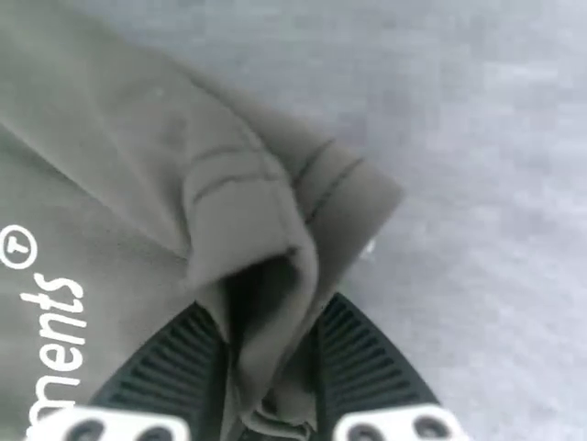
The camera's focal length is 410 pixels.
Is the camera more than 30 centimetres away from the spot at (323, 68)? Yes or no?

no

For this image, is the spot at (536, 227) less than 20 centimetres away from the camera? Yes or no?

yes

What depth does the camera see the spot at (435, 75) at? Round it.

~13 centimetres

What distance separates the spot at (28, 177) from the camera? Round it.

~14 centimetres

